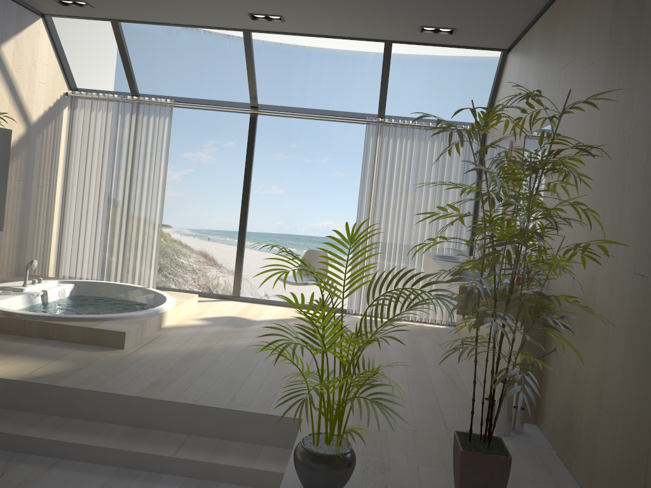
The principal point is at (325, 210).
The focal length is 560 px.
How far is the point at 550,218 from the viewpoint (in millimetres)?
2183

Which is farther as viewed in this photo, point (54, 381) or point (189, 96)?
point (189, 96)

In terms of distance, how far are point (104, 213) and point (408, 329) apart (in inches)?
137

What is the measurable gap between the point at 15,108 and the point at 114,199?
4.39 ft

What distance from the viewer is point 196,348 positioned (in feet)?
13.8

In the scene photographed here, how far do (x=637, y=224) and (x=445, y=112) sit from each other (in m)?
13.9

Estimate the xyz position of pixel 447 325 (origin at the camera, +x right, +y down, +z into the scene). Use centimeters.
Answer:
(129, 121, 594)

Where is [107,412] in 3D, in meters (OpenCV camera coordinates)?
(-1.23, 1.14, 3.16)

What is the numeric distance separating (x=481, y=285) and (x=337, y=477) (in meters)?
0.95

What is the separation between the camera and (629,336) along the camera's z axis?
2.29m

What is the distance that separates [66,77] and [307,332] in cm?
500

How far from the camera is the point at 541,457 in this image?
9.47 ft

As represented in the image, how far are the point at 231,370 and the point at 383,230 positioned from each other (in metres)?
2.62

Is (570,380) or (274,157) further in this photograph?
(274,157)

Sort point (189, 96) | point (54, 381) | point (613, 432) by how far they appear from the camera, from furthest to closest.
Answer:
point (189, 96) → point (54, 381) → point (613, 432)

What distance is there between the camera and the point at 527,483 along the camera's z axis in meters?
2.59

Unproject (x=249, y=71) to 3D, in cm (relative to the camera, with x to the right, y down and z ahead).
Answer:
(-78, -142, 578)

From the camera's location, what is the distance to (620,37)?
2.69 meters

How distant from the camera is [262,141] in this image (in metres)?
16.2

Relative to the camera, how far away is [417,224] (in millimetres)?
5847

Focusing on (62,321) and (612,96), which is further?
(62,321)

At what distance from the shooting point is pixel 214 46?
51.8ft

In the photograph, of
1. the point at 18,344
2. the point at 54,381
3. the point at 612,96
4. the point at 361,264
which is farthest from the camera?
the point at 361,264
